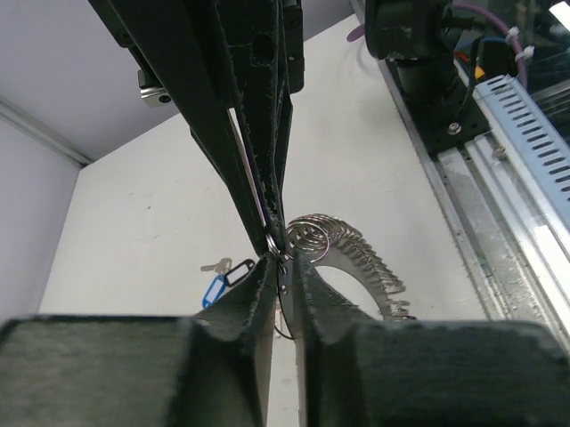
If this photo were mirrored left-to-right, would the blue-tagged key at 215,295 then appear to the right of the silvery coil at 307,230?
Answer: yes
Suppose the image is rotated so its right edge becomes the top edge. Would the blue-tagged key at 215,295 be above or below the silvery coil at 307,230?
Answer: below
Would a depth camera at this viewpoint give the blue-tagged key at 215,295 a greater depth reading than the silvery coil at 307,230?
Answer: no
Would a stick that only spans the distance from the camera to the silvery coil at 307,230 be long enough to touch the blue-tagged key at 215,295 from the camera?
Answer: yes
